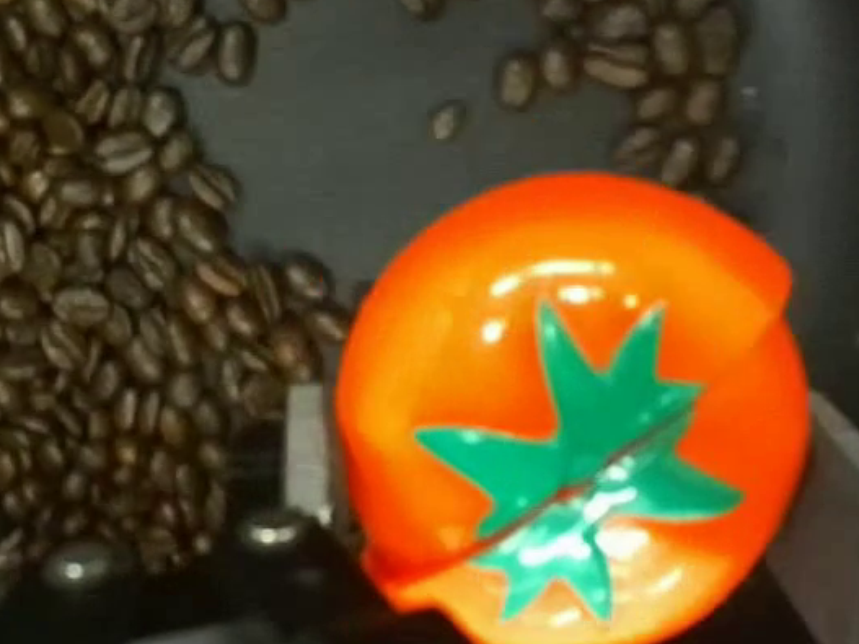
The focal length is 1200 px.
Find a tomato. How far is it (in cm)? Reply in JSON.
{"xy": [572, 380], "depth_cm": 13.8}
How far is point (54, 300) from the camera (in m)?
0.259
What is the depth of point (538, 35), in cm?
23.2
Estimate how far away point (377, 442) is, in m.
0.145
